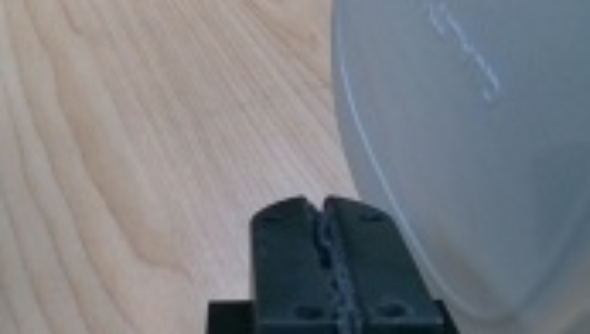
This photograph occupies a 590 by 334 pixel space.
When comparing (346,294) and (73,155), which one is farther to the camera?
(73,155)

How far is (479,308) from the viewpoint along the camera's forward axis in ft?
0.347

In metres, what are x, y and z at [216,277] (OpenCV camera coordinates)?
(-0.026, 0.036, 0.237)

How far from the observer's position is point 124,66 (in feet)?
0.998

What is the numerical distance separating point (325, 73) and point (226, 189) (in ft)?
0.265

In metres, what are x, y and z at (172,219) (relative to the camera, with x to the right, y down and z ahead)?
(-0.042, 0.018, 0.251)

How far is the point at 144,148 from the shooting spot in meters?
0.273

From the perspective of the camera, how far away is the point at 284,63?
0.319 metres

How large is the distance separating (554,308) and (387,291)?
0.020 m

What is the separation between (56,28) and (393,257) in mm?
258

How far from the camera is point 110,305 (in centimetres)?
22.4

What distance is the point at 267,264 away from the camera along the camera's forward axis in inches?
3.72

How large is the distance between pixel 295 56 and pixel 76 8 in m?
0.099

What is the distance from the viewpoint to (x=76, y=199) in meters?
0.252

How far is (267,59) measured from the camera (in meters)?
0.318

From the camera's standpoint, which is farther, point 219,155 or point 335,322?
point 219,155

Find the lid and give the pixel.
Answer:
(561,39)
